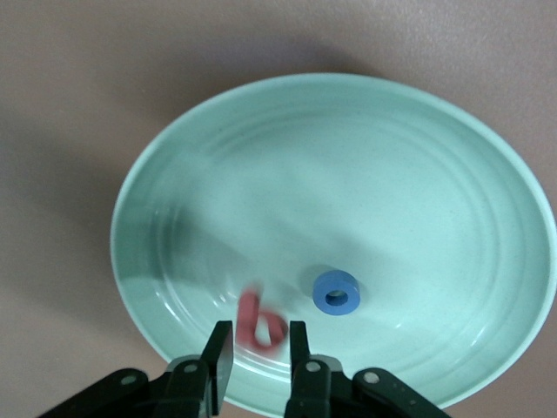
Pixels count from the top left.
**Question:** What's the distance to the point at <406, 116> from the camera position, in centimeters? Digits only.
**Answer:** 12.7

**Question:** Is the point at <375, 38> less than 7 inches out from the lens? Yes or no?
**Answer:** Yes

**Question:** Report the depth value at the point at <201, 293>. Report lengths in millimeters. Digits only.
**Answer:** 189

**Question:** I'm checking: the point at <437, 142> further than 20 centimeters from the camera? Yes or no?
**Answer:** No

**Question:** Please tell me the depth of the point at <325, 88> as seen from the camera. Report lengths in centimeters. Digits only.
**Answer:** 11.8

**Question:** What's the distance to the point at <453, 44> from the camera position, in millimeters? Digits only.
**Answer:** 124

